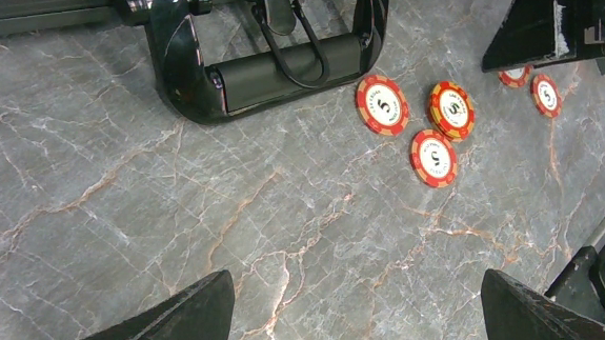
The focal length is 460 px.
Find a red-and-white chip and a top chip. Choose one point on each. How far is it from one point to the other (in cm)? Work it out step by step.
Red-and-white chip: at (435, 160), depth ≈ 30.1 cm
Top chip: at (382, 103), depth ≈ 28.4 cm
Gap in the image plane ≈ 4.9 cm
Depth gap = 30.1 − 28.4 = 1.7 cm
Distance = √(gap in the image plane² + depth gap²) = √(4.9² + 1.7²) = 5.2 cm
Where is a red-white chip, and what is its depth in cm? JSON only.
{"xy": [511, 81], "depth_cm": 36.8}
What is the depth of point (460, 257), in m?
0.30
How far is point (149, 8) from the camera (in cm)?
17.1
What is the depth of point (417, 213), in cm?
28.8
